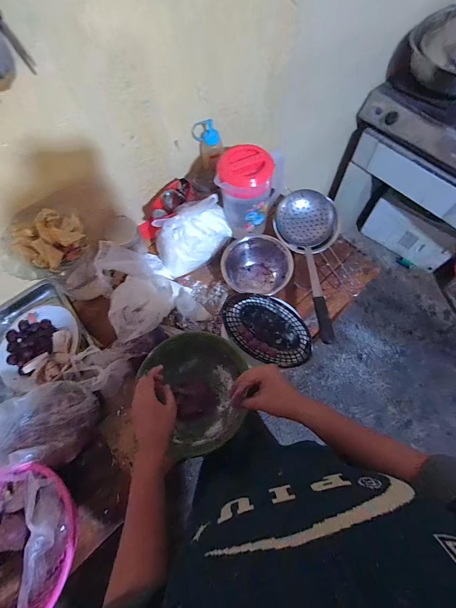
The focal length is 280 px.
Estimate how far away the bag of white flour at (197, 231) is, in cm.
72.3
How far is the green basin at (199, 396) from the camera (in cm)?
60.7
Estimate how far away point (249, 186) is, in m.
0.644
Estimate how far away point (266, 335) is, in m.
0.616
